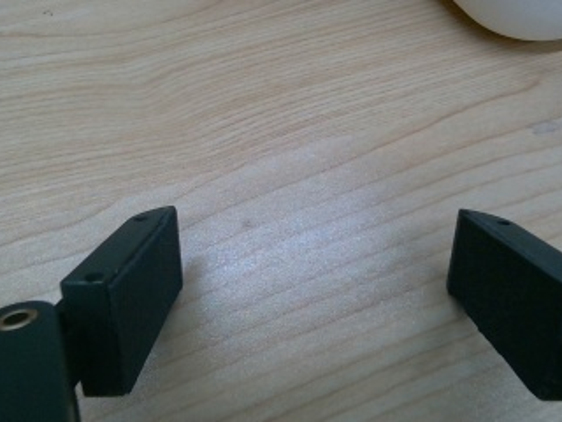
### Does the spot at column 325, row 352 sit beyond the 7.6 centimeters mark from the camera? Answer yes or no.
yes

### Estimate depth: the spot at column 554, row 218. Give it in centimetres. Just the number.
12

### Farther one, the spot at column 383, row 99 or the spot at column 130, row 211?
spot at column 383, row 99

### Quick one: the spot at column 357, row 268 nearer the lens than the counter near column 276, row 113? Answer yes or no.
yes

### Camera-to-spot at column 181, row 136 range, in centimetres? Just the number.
13

